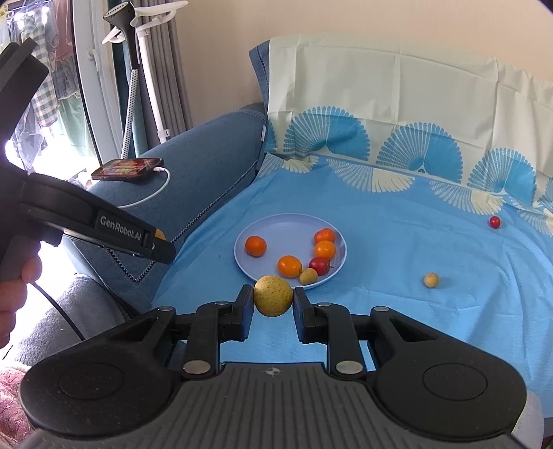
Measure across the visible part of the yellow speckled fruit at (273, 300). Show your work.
True size: about 2.1 cm
Opposite edges: (273, 275), (273, 316)
Size in the image = 316 - 275 = 41 px
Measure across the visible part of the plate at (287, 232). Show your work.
True size: about 19.3 cm
Opposite edges: (236, 240), (345, 259)
Size in the image = sqrt((345 - 236)^2 + (259 - 240)^2) = 111 px
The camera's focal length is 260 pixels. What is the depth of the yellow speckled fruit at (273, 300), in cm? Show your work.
Depth = focal length * true size / size in the image = 260 * 2.1 / 41 = 13.3 cm
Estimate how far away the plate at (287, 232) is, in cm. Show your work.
Depth = focal length * true size / size in the image = 260 * 19.3 / 111 = 45.2 cm
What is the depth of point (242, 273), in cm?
42.2
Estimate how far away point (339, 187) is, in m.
0.629
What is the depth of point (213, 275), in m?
0.423
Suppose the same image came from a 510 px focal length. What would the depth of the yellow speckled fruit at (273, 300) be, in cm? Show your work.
Depth = focal length * true size / size in the image = 510 * 2.1 / 41 = 26.1 cm
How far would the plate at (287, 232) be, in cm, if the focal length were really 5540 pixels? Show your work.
Depth = focal length * true size / size in the image = 5540 * 19.3 / 111 = 963.3 cm
